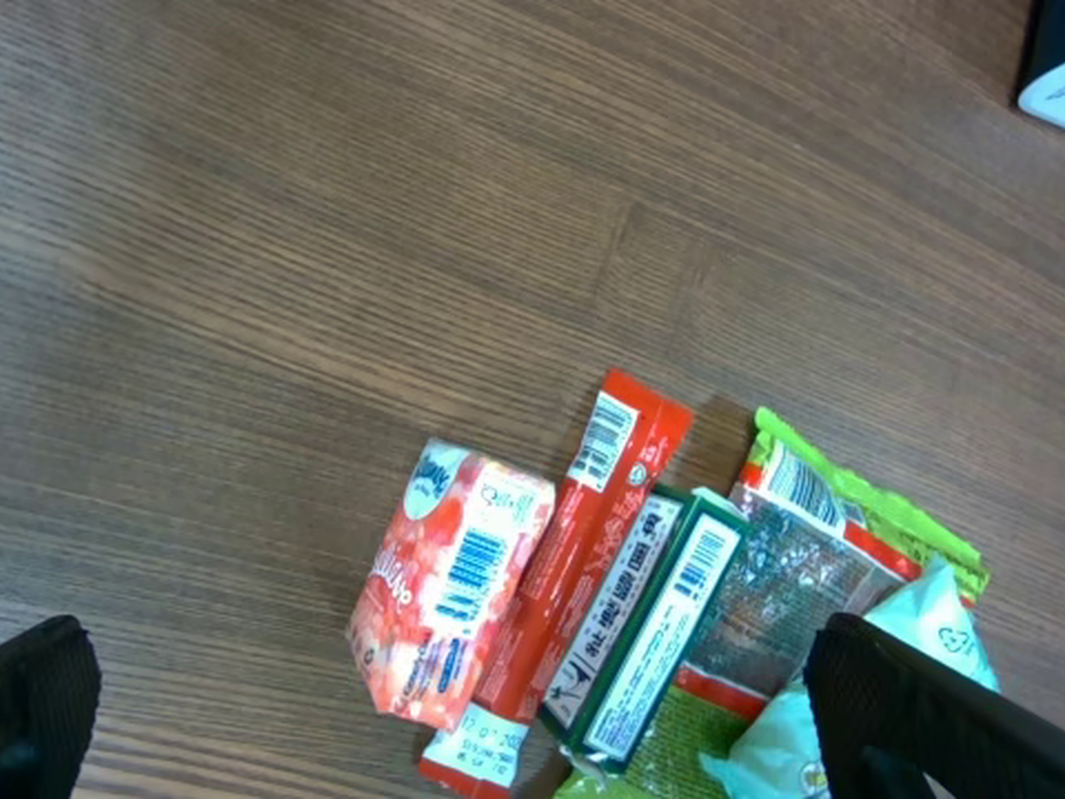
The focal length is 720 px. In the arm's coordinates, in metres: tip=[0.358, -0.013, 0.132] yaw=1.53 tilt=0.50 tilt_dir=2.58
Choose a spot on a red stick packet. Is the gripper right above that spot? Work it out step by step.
Red stick packet: pixel (640, 422)
Going straight down, the gripper lands at: (335, 490)
Error right in the image ≈ 0.105 m
Error up in the image ≈ 0.022 m
Image right, in the arm's axes = (cos(yaw), sin(yaw)) = (cos(1.53), sin(1.53)) = (0.041, 0.999)
Image up, in the arm's axes = (-sin(yaw), cos(yaw)) = (-0.999, 0.041)
Move = error right × image right + error up × image up = 0.105 × (0.041, 0.999) + 0.022 × (-0.999, 0.041) = (-0.018, 0.106) m
New position = tip + move = (0.358, -0.013) + (-0.018, 0.106) = (0.340, 0.093) m
Distance to move = √((-0.018)² + 0.106²) = 0.108 m
Lined up (within 0.02 m)? 0.108 ≥ 0.02, so no
